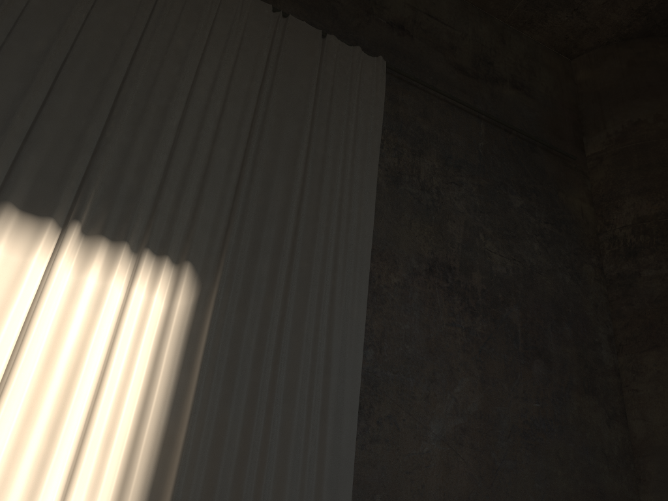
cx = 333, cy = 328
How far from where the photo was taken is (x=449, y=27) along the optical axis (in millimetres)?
9539

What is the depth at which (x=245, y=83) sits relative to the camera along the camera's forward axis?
266 inches

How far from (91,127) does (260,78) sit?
2.25 metres

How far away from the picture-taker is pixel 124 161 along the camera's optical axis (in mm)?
5622

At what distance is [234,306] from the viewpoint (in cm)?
552

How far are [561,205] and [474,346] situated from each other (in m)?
3.44

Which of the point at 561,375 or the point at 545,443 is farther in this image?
the point at 561,375

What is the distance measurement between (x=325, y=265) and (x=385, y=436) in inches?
75.2

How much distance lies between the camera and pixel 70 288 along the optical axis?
4923 mm

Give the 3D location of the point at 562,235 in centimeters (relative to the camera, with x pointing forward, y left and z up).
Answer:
(852, -340, 137)

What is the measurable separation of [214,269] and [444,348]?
2.78 meters

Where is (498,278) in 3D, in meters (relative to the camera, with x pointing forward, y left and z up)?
(7.52, -2.16, 0.64)

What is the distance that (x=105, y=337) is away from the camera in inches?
193

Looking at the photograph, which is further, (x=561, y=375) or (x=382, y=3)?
(x=382, y=3)

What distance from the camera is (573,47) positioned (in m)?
10.7

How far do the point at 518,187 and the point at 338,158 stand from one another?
3.18 m

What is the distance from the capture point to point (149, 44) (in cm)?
631

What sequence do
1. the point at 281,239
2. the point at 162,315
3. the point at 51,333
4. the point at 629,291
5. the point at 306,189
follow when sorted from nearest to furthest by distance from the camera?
1. the point at 51,333
2. the point at 162,315
3. the point at 281,239
4. the point at 306,189
5. the point at 629,291

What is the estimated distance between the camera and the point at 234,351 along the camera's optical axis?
5303 mm

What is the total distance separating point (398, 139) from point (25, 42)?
4486 mm

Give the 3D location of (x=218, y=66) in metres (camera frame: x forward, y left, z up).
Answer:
(6.69, 1.34, 3.05)

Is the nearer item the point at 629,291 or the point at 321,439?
the point at 321,439

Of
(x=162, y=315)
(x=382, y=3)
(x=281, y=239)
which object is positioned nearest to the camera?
(x=162, y=315)
